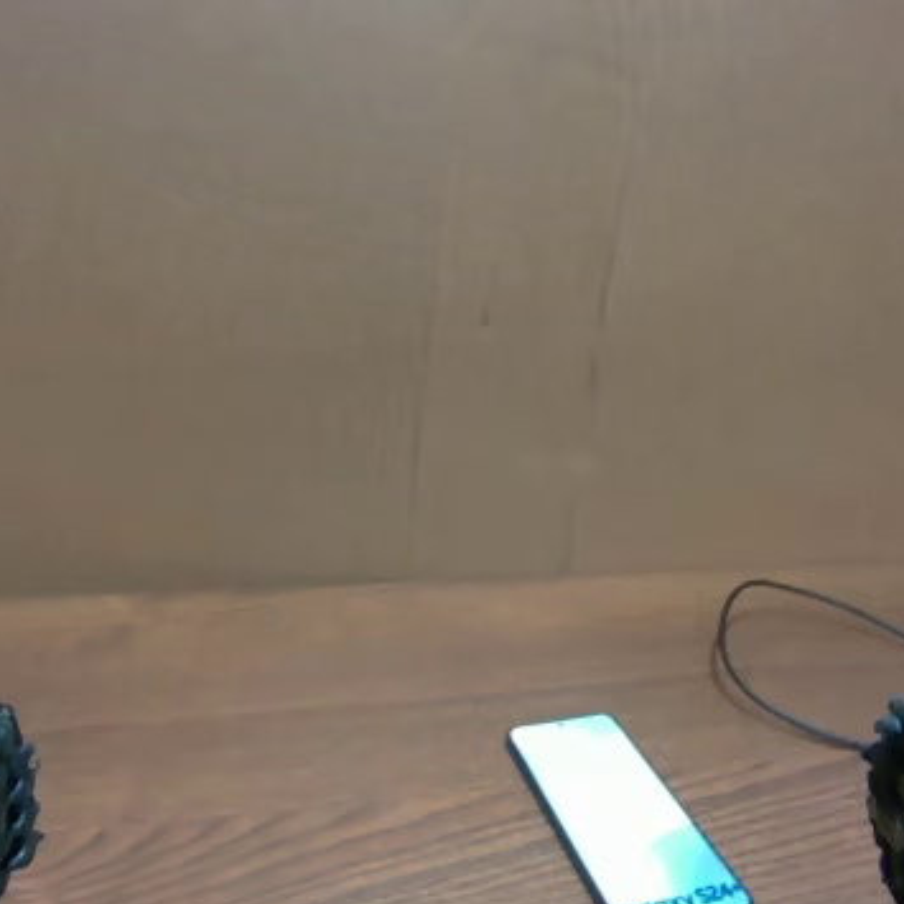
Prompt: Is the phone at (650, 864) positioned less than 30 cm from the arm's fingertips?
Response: no

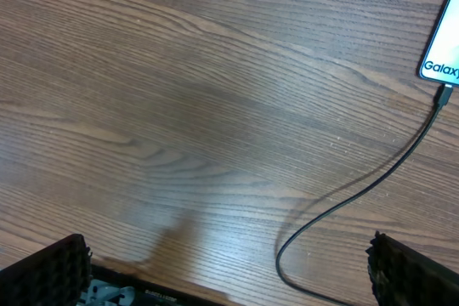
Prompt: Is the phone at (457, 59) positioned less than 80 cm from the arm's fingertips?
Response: yes

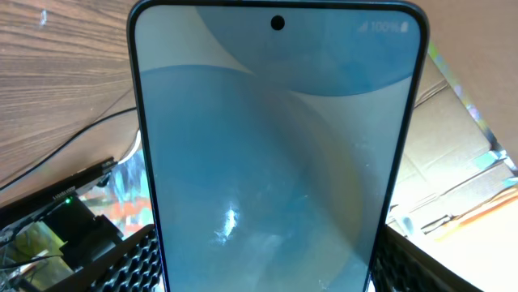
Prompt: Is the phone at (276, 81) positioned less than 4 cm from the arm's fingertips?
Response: no

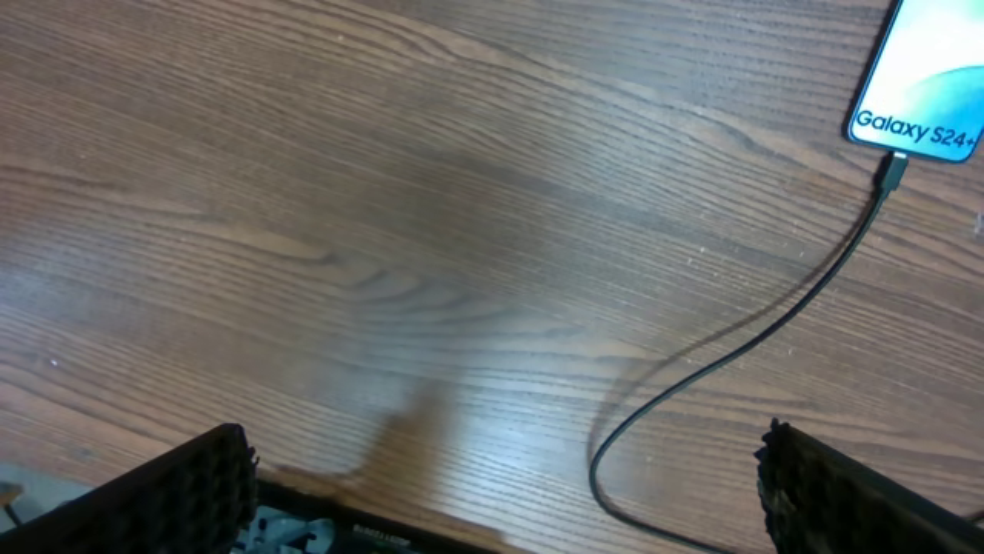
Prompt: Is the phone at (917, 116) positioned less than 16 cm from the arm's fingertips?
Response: no

